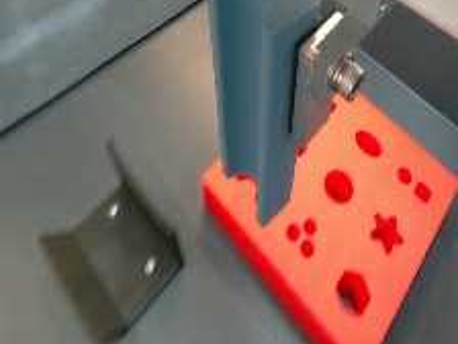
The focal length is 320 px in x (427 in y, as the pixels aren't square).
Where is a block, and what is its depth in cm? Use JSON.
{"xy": [369, 205], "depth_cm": 37.4}
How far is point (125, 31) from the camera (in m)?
0.53
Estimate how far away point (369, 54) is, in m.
0.56
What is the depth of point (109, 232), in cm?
38.6
